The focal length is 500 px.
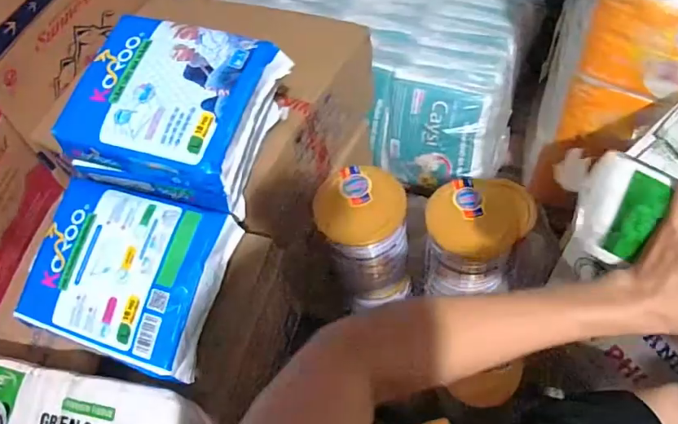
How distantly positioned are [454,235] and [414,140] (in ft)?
1.305

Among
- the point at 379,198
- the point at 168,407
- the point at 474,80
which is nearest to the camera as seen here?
the point at 168,407

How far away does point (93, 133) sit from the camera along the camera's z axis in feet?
1.600

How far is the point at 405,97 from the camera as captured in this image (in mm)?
982

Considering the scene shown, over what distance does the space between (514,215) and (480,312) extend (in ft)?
1.505

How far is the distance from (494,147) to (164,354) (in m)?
0.830

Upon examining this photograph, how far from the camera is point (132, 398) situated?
1.504ft

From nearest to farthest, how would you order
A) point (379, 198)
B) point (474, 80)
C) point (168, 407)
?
point (168, 407), point (379, 198), point (474, 80)

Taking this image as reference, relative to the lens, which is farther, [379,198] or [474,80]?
[474,80]

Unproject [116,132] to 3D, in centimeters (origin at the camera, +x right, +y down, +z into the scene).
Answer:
(-23.4, -8.9, 48.7)

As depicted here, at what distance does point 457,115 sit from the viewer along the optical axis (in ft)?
3.128

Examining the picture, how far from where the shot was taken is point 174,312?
0.470 m

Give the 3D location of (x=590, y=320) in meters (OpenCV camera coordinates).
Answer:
(0.168, 0.070, 0.300)

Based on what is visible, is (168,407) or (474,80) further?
(474,80)

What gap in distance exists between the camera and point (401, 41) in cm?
102.5

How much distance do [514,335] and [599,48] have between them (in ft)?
1.936

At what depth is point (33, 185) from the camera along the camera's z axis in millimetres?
880

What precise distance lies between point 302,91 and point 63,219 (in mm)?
405

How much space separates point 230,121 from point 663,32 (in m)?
0.604

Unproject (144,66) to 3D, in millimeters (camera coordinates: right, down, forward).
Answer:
(-217, -165, 511)

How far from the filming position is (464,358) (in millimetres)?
305

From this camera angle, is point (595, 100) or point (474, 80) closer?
point (595, 100)

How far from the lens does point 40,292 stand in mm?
469
